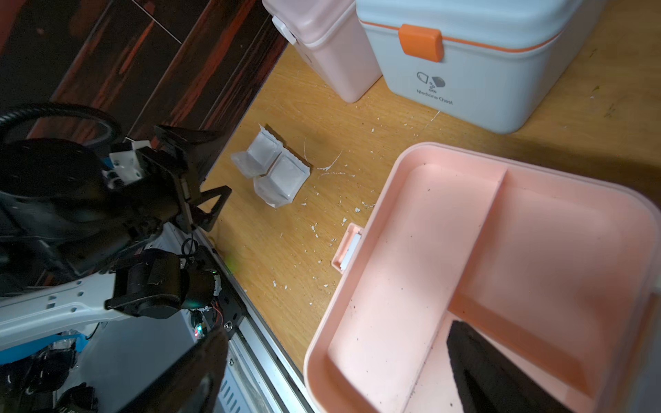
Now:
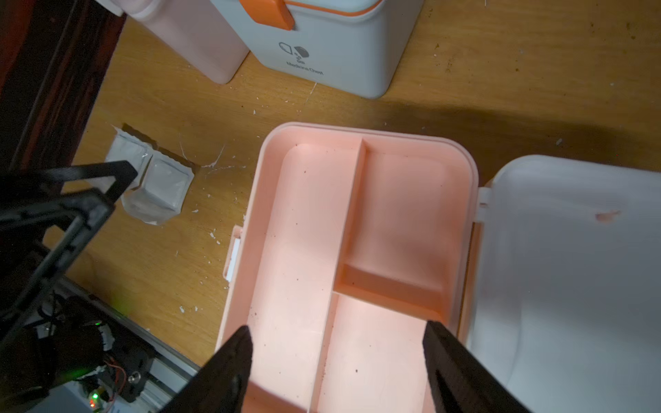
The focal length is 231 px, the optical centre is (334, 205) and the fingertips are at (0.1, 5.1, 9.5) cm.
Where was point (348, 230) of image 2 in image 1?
[473, 258]
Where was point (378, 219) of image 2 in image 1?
[504, 256]
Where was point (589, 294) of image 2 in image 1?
out of view
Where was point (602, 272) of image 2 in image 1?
out of view
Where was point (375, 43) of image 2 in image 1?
[526, 80]
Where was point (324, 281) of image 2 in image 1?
[433, 300]
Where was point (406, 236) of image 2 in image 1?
[540, 283]
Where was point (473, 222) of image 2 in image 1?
[652, 293]
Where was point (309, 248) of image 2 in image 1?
[422, 263]
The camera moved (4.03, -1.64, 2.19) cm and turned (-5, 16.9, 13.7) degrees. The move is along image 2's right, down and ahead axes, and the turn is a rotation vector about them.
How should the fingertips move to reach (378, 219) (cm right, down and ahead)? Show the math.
Match in image 1: (504, 256)
Lens distortion: small
Without the rotation = (504, 256) rotated by (5, -16.9, -13.7) degrees = (419, 202)
Parallax in x = 419 - 378 = 41 px
Pixels from centre = 419 - 334 = 85 px
Depth = (focal length * move right - pixels from centre * move ahead) / parallax = (231 * 4.03 - 85 * 2.19) / 41 = (930.93 - 186.15) / 41 = 744.78 / 41 = 18.2 cm
Right of the camera = (x - centre x) * depth / focal length = (378 - 334) * 18.2 / 231 = 3.5 cm
Down from the camera = (y - centre y) * depth / focal length = (219 - 205) * 18.2 / 231 = 1.1 cm
From the fingertips = (right, down, depth) - fingertips = (3.5, 1.1, 18.2) - (0.1, 5.1, 9.5) = (3.4, -4.0, 8.7) cm
Between the fingers? no
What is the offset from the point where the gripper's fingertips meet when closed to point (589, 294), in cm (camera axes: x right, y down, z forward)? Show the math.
Match in image 1: out of view, so can't triangulate
Estimated depth ≈ 14.7 cm
Right of the camera ≈ 16.3 cm
Down from the camera ≈ 5.4 cm
From the fingertips = (right, down, depth) - fingertips = (16.3, 5.4, 14.7) - (0.1, 5.1, 9.5) = (16.2, 0.3, 5.2) cm
Between the fingers? no
